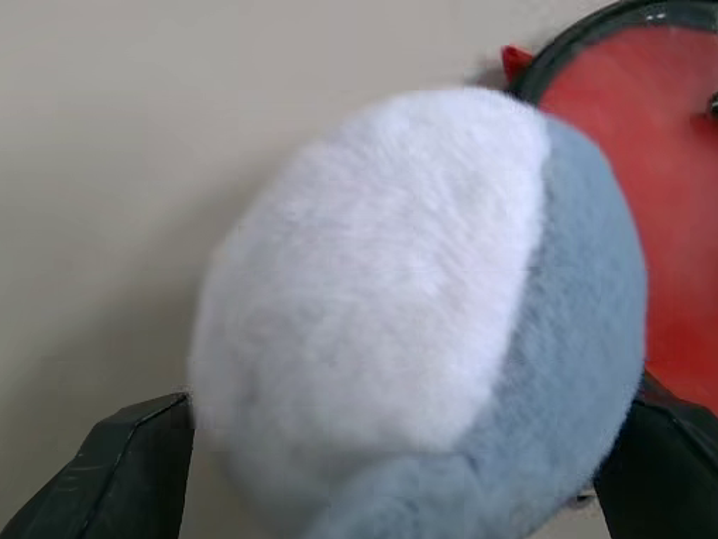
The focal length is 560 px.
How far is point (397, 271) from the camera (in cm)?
6.9
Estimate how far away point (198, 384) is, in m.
0.08
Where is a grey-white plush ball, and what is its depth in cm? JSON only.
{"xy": [421, 340], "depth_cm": 6.7}
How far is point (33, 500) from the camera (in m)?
0.07
